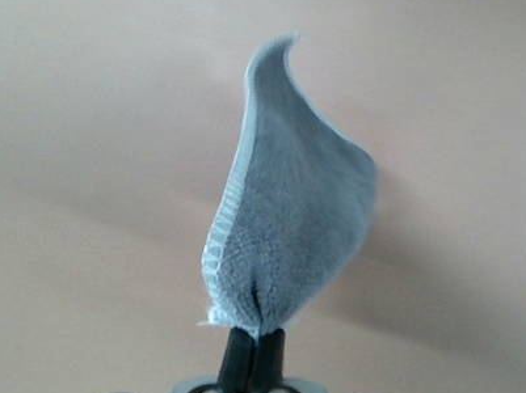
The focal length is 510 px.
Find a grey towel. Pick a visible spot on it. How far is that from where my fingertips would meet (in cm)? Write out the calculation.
Where the fingertips would meet: pixel (259, 358), depth ≈ 16.4 cm
Grey towel: pixel (297, 205), depth ≈ 20.4 cm
Ahead = object depth - fingertip depth = 20.4 - 16.4 = 4.0 cm
Right of the fingertips ≈ 1.2 cm
Down from the fingertips ≈ -4.7 cm
Distance = sqrt(ahead^2 + right^2 + down^2) = sqrt(4.0^2 + 1.2^2 + (-4.7)^2) = 6.3 cm
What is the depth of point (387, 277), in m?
0.46
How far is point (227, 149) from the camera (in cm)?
47.2
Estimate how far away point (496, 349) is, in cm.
45.1
